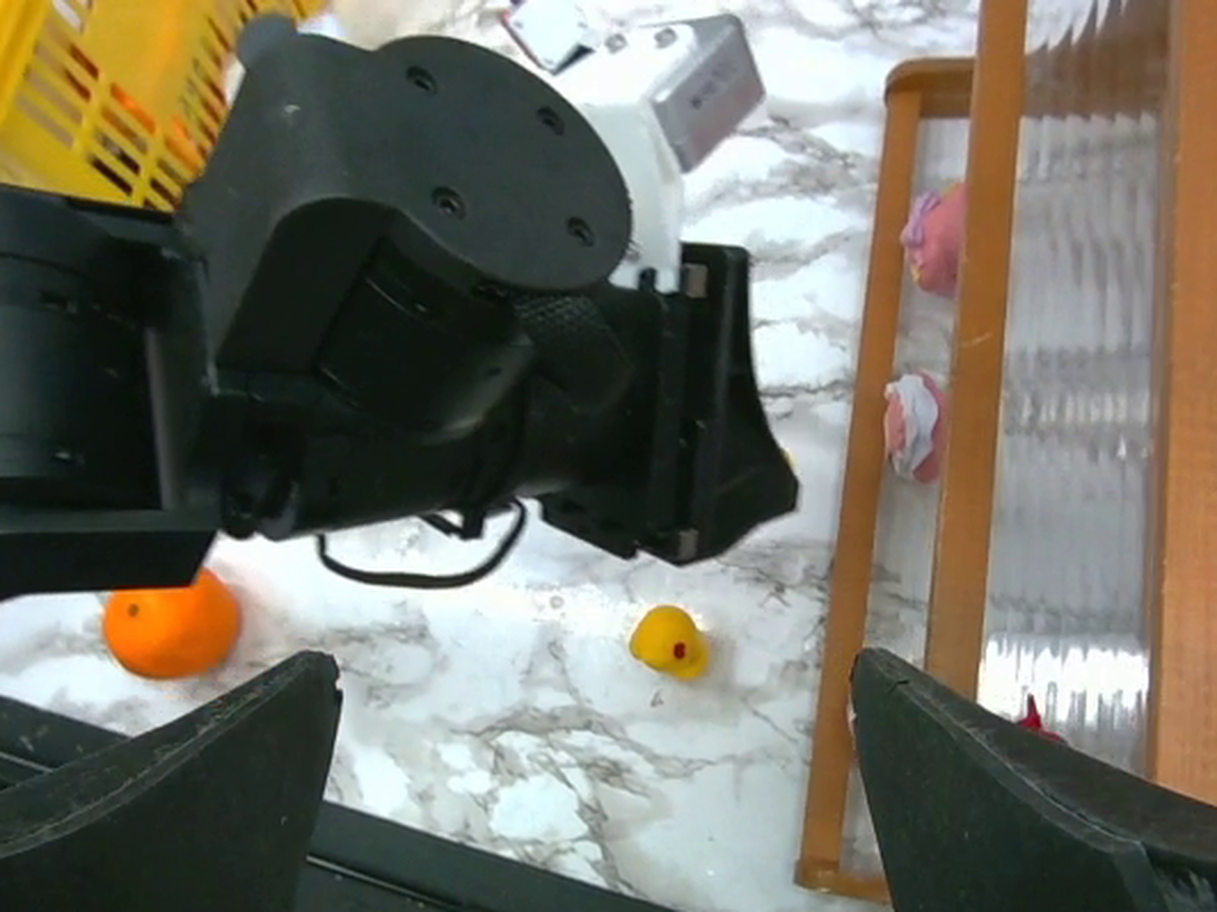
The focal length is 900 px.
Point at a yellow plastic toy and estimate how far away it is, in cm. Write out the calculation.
Position in the image: (669, 641)
Edge pixels: (659, 671), (688, 614)
Span in the image = sqrt((688 - 659)^2 + (671 - 614)^2) = 64 px
Real span ≈ 3.5 cm
Distance = focal length * real span / span in the image = 900 * 3.5 / 64 = 49.2 cm
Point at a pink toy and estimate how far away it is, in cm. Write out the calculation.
Position in the image: (932, 238)
Edge pixels: (926, 292), (937, 192)
Span in the image = sqrt((937 - 926)^2 + (292 - 192)^2) = 101 px
Real span ≈ 5.3 cm
Distance = focal length * real span / span in the image = 900 * 5.3 / 101 = 47.2 cm
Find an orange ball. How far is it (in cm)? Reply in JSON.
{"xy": [179, 629], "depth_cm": 53.7}
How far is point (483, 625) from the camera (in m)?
0.558
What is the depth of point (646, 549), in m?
0.286
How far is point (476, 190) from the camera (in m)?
0.158
